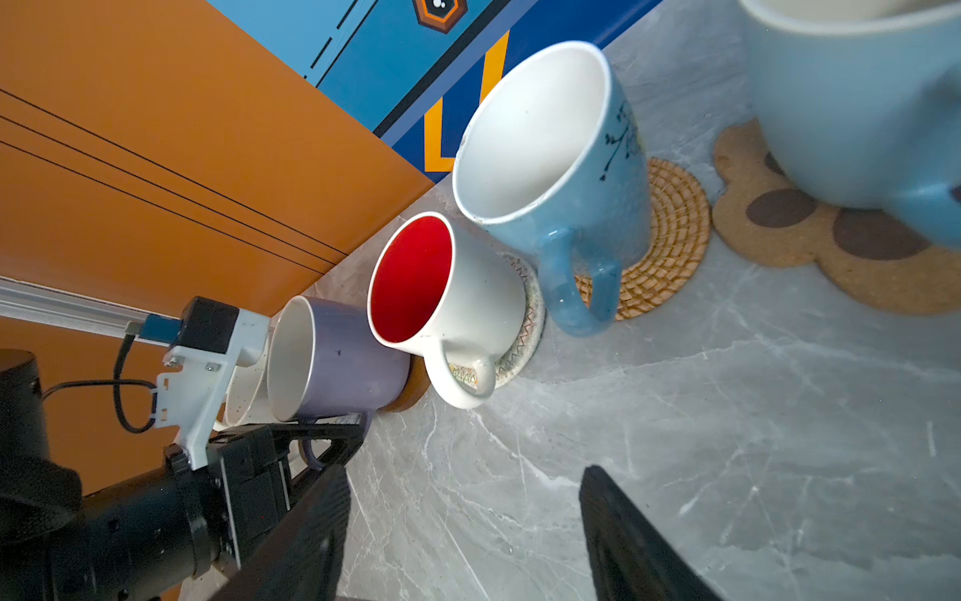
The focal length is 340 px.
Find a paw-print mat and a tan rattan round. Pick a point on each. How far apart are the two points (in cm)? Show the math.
Paw-print mat: pixel (780, 229), depth ≈ 16.2 cm
Tan rattan round: pixel (670, 234), depth ≈ 19.7 cm
Difference in the image plane ≈ 3.2 cm
Depth difference = 19.7 − 16.2 = 3.5 cm
Total distance = √(difference in the image plane² + depth difference²) = √(3.2² + 3.5²) = 4.7 cm
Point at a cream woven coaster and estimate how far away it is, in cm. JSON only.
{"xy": [525, 333], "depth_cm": 24.0}
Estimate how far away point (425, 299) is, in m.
0.264
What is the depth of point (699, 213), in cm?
19.0
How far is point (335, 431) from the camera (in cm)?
24.9
